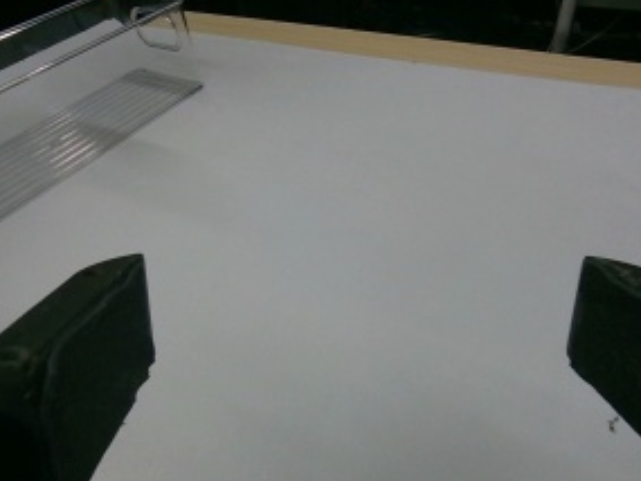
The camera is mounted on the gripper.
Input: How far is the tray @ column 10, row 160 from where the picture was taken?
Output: Roughly 15 in
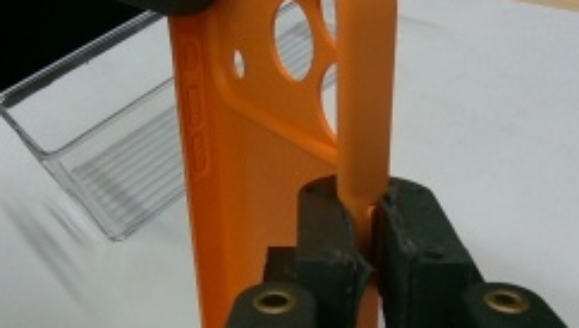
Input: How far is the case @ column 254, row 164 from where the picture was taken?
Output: Roughly 6 in
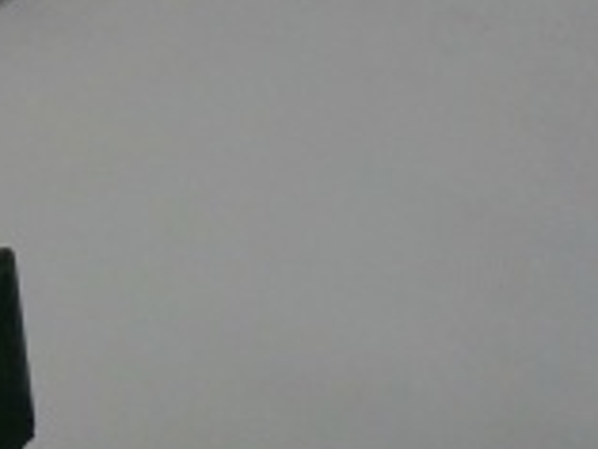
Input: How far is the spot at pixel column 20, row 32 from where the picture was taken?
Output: Roughly 14 in
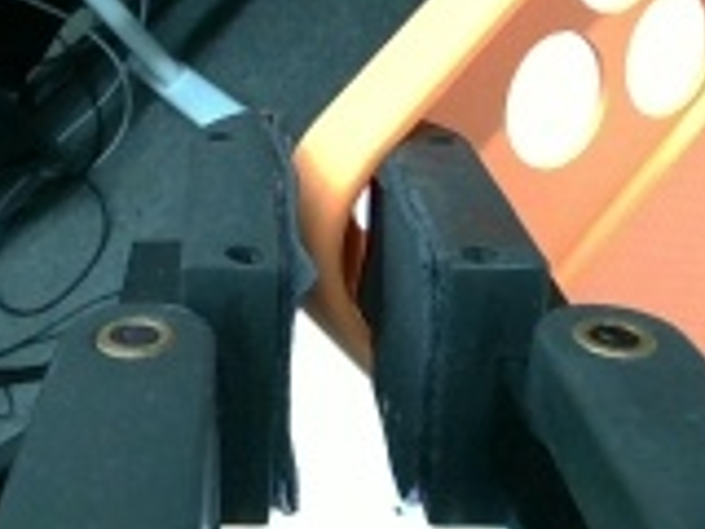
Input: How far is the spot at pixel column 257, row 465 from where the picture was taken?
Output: Roughly 3 in
